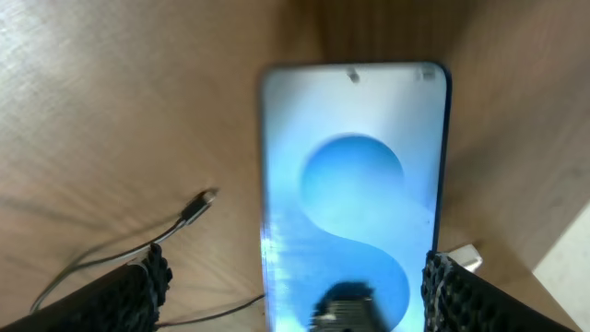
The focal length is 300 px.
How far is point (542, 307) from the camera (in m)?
0.73
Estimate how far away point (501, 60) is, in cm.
20.6
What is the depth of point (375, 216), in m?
0.12
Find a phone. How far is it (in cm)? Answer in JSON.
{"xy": [355, 115], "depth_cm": 11.0}
